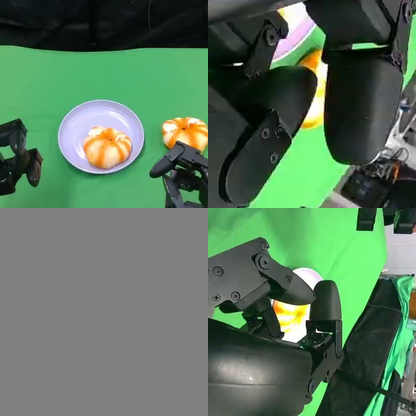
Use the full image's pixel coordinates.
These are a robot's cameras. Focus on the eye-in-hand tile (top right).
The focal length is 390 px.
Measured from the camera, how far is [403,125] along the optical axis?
324.3 centimetres

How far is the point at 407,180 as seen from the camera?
2.850 m

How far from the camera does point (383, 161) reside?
288.2cm

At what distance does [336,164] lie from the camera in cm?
70.9

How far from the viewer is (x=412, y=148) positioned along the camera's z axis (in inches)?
109.52

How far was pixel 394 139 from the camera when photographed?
287.8cm

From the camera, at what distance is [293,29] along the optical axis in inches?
16.84

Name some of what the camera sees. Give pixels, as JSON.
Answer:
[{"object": "bread", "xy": [319, 95]}]
